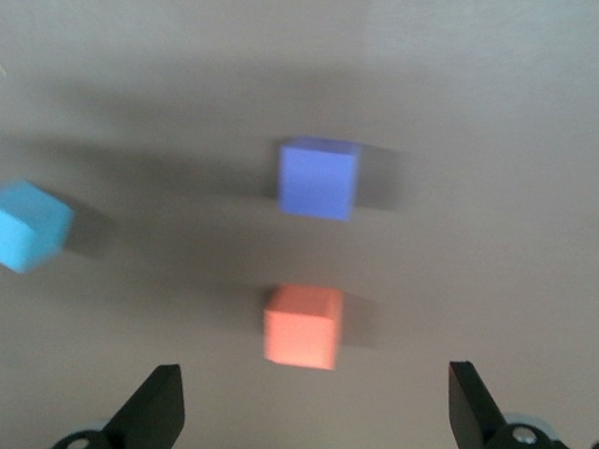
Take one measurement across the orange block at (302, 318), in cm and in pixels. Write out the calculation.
Physical span ≈ 8.3 cm
Edges: (298, 365), (306, 286)
Span in the image = √((306 - 298)² + (365 - 286)²) = 79 px
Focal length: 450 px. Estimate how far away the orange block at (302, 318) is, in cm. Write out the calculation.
Depth = focal length × physical span / span in the image = 450 × 8.3 / 79 = 47.3 cm
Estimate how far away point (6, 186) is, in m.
0.51
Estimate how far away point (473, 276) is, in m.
0.47
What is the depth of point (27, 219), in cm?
46.4
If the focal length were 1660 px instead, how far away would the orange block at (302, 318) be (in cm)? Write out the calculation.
Depth = focal length × physical span / span in the image = 1660 × 8.3 / 79 = 174.4 cm
